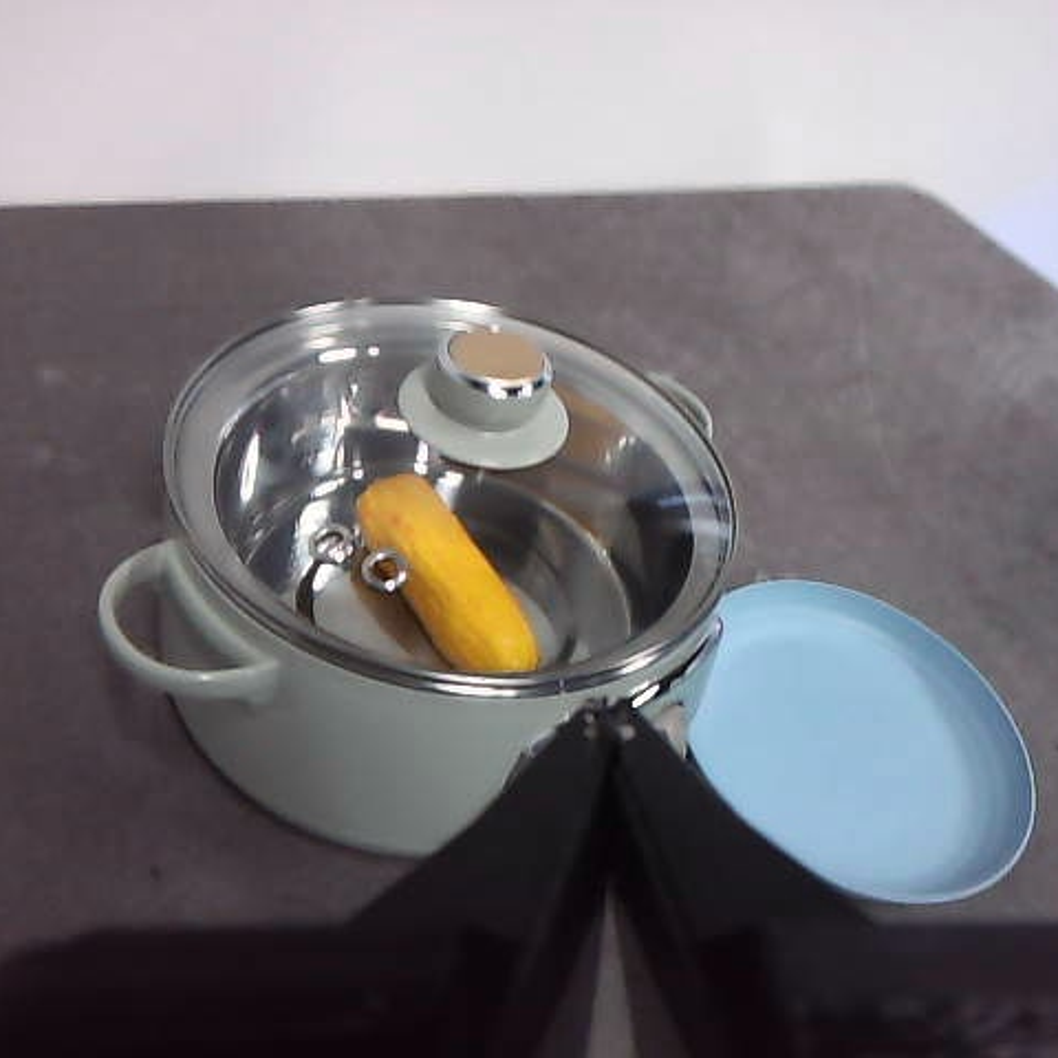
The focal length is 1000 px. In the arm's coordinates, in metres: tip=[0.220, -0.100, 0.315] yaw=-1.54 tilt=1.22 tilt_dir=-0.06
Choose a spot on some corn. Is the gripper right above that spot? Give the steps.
Corn: at (446, 574)
Where the gripper would land: below the image
Gap right in the image ≈ -0.023 m
Gap up in the image ≈ 0.240 m
Image right, in the arm's axes = (cos(yaw), sin(yaw)) = (cos(-1.54), sin(-1.54)) = (0.031, -1.000)
Image up, in the arm's axes = (-sin(yaw), cos(yaw)) = (1.000, 0.031)
Move = gap right × image right + gap up × image up = -0.023 × (0.031, -1.000) + 0.240 × (1.000, 0.031) = (0.239, 0.030) m
Goal = tip + move = (0.220, -0.100) + (0.239, 0.030) = (0.459, -0.070) m
Distance to move = √(0.239² + 0.030²) = 0.241 m
Lined up (within 0.02 m)? 0.241 ≥ 0.02, so no
